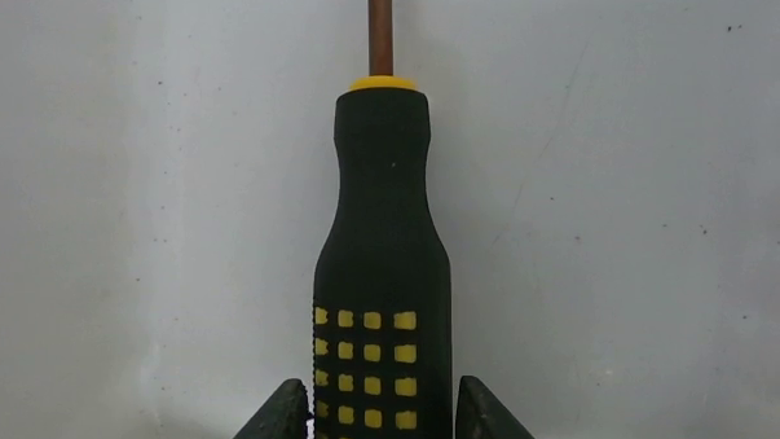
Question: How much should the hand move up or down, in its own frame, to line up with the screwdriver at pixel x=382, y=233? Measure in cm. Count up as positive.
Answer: 3.3

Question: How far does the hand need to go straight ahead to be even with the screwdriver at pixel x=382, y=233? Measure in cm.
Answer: 0.7

